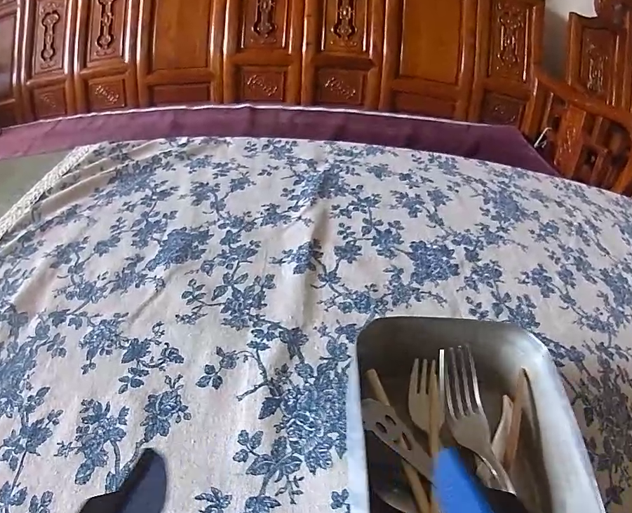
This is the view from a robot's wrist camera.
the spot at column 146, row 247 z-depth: 0.379 meters.
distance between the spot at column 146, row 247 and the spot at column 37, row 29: 1.283 meters.
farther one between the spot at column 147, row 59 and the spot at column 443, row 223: The spot at column 147, row 59.
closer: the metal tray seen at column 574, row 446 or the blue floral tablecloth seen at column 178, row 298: The metal tray.
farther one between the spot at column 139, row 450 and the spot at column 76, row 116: The spot at column 76, row 116.
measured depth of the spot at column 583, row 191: 0.603 meters.
